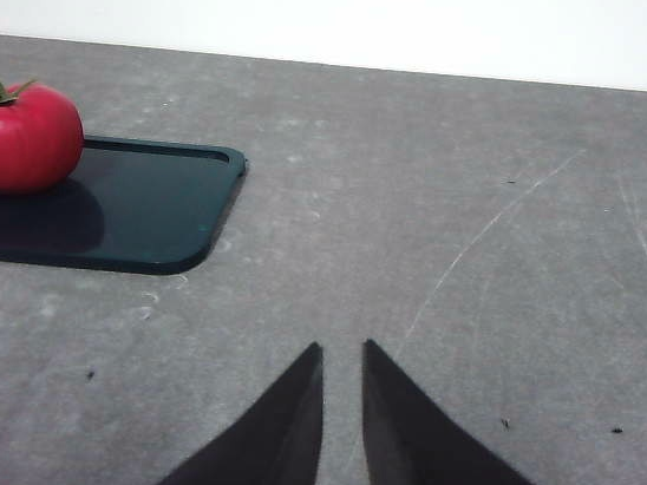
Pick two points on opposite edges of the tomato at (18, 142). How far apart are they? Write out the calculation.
True span ≈ 7.5 cm
Opposite edges: (18, 84), (18, 192)
Span in pixels = 192 - 84 = 108 px
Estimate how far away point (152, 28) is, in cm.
67.7
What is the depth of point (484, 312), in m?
0.311
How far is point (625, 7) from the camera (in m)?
0.627
